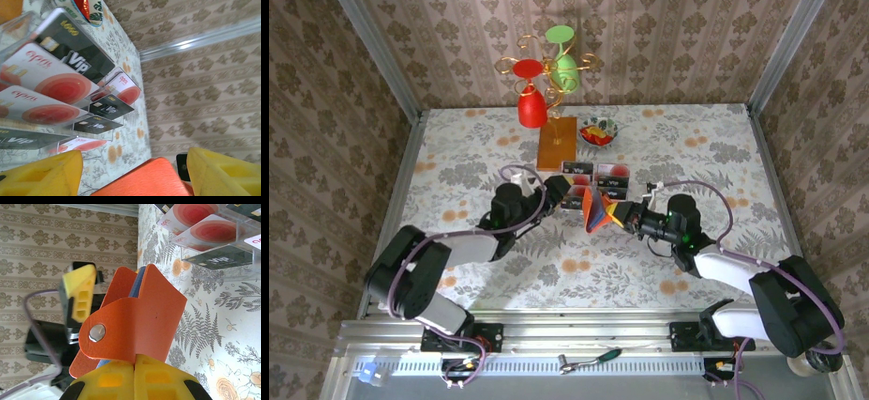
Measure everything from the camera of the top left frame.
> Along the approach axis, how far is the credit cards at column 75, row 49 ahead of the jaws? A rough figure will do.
8 centimeters
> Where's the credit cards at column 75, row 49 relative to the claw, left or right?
left
